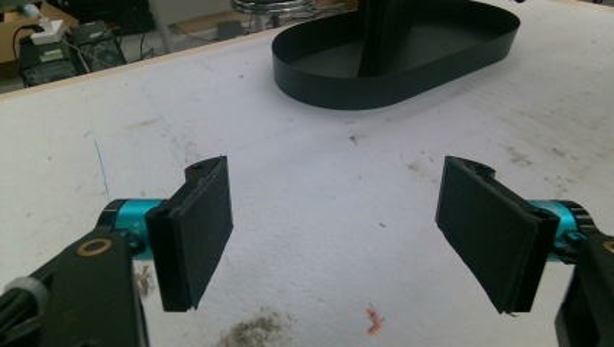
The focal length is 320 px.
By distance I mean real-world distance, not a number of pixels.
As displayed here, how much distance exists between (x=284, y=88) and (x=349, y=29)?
14.8 centimetres

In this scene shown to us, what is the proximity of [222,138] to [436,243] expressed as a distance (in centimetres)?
17.3

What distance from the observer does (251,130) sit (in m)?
0.255

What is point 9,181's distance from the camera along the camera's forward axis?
22.1cm

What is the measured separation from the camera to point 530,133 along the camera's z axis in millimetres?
240

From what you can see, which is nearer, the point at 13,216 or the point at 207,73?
the point at 13,216

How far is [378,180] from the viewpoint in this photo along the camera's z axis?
209 millimetres

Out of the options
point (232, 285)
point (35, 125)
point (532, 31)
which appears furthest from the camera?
point (532, 31)

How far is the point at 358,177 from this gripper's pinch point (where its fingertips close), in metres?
0.101

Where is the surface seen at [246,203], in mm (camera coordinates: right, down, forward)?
(-38, 19, 198)

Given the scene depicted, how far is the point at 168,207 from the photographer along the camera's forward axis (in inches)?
2.86

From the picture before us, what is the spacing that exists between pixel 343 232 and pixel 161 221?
0.124m

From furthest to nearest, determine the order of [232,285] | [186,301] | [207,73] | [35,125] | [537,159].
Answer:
[207,73] > [35,125] > [537,159] > [232,285] > [186,301]

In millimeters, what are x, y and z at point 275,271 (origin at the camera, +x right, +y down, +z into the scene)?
(-16, 50, 162)

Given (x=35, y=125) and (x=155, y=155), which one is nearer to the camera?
(x=155, y=155)

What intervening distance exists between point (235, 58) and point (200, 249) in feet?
1.077

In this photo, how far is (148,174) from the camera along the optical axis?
0.726ft

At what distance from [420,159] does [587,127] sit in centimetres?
14.1

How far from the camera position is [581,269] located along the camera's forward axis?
0.065 m

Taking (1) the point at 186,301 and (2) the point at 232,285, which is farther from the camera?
(2) the point at 232,285

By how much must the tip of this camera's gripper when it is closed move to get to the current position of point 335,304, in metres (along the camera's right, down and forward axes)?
(0.004, 0.054, 0.034)

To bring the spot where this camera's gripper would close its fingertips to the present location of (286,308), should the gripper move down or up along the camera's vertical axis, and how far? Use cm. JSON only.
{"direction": "down", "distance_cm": 5.6}

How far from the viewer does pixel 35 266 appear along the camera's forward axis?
0.168m

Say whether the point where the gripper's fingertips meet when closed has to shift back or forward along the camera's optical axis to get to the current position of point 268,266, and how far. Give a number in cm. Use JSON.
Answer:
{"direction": "forward", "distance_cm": 5.0}

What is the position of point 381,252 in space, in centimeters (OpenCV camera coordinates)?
(4.0, 4.2, 16.8)

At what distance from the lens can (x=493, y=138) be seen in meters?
0.238

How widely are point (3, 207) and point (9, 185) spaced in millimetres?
23
